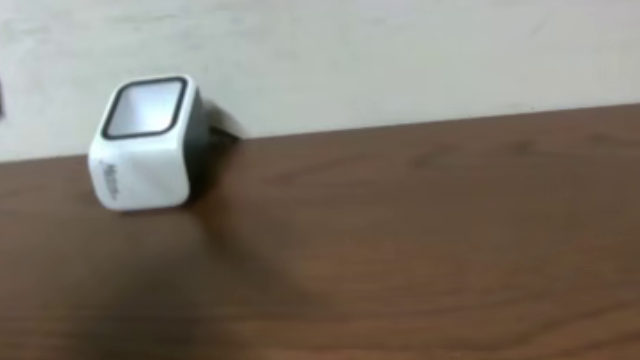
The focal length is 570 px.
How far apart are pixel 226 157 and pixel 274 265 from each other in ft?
0.657

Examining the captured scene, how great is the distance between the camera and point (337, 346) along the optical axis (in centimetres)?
33.3

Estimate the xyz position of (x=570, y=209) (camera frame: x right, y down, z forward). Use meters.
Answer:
(0.185, 0.021, 0.412)

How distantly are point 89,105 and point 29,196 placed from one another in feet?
0.376

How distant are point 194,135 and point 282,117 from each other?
0.109 meters

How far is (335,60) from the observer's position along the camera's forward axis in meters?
0.566

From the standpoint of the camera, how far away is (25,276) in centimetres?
45.7

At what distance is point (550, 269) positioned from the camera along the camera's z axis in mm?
359

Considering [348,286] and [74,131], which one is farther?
[74,131]

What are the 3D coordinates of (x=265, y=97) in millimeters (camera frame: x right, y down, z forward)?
(-54, -83, 594)

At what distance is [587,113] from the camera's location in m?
0.542

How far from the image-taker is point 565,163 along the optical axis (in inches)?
18.53

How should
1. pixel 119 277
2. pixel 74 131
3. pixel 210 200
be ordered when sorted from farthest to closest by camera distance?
pixel 74 131 > pixel 210 200 > pixel 119 277

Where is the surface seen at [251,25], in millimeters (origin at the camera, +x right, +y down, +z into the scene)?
(-65, -147, 562)

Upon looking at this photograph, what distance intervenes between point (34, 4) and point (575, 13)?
515 millimetres

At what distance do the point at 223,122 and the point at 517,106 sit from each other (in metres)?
0.302

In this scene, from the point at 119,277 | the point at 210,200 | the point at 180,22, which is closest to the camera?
the point at 119,277

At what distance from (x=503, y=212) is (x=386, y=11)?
0.226 m

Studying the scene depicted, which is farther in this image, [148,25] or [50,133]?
[50,133]

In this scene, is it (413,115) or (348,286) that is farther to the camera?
(413,115)

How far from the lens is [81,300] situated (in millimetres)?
416

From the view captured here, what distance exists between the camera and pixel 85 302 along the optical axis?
16.36 inches

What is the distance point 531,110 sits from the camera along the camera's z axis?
560mm
